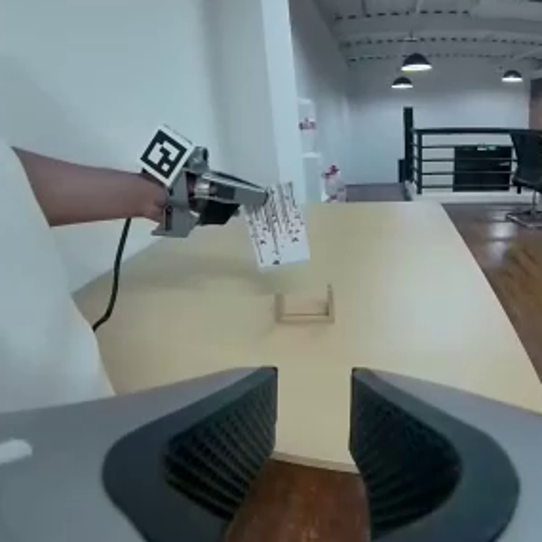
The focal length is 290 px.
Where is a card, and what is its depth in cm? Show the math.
Position in the image: (278, 225)
Edges: (268, 197), (286, 265)
Size in pixels = sqrt((286 - 268)^2 + (265 - 197)^2) = 70 px
Physical size: about 10.9 cm
Distance from the camera = focal length * physical size / size in pixels = 290 * 10.9 / 70 = 45.2 cm
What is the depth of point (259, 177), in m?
1.534
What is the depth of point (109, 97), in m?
0.731
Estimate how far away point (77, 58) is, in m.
0.595
